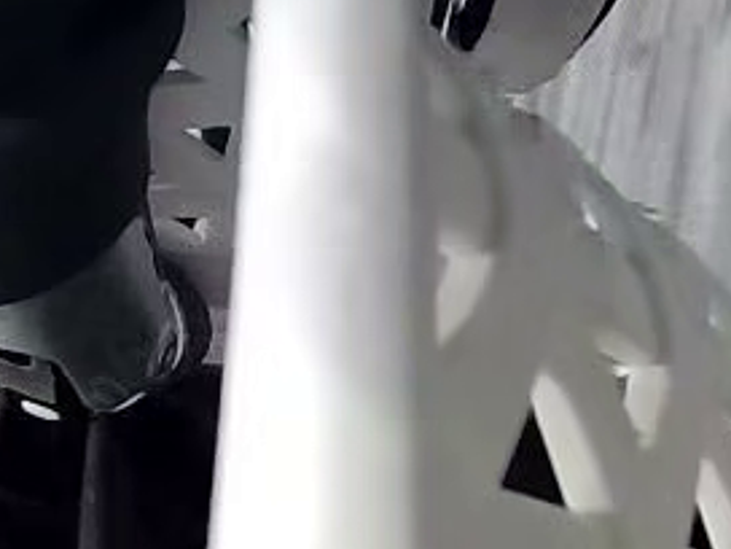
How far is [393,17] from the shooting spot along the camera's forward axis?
0.050 m

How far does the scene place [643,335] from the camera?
0.074m

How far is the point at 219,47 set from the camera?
0.077 meters

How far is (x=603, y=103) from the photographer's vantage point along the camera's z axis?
36.21 inches

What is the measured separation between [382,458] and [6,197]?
0.039 meters

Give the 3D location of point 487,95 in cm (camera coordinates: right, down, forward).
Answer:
(1.0, -1.4, 6.6)

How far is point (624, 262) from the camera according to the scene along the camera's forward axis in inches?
2.98

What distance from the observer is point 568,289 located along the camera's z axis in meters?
0.063

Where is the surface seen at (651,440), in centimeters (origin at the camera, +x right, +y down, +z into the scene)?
(2.3, 1.3, 7.0)

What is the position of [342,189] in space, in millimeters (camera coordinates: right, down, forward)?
(-1, -5, 45)

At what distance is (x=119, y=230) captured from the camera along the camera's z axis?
0.079 metres

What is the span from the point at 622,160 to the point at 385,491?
2.906 ft

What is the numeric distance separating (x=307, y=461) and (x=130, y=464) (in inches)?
2.97

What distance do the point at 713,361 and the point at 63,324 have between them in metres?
0.068

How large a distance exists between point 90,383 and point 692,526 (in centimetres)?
6.9

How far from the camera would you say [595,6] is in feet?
0.400

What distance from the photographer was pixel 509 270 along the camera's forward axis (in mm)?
57
